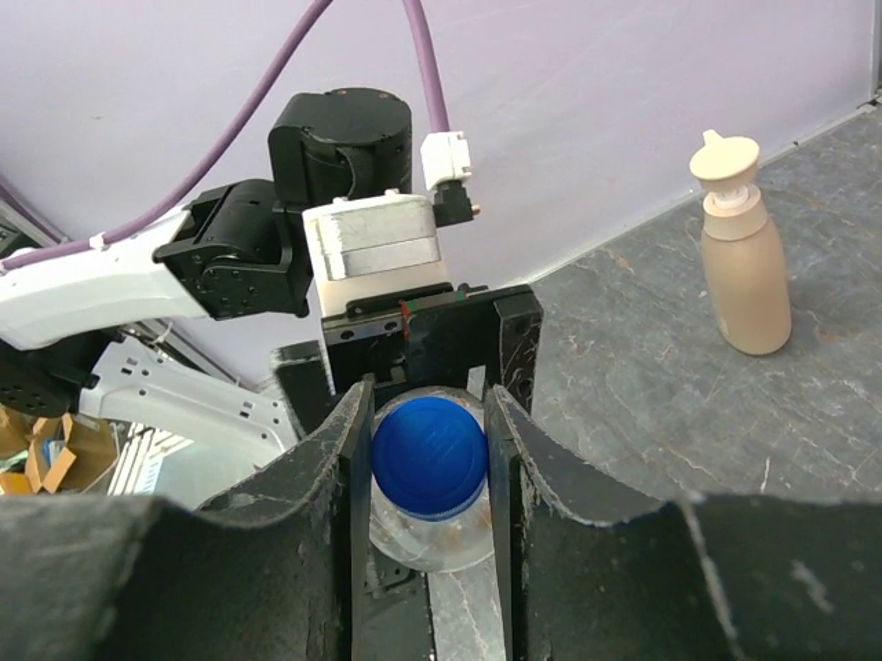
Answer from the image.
Would a 0.55 in slot accommodate the cap at (430, 457) widthwise?
no
How far is the cap at (430, 457) from the beige pump-top soap bottle at (742, 254) (inches)? Round it.
16 in
Give me the depth of the cap at (430, 457). I need it in inches. Round it.
5 in
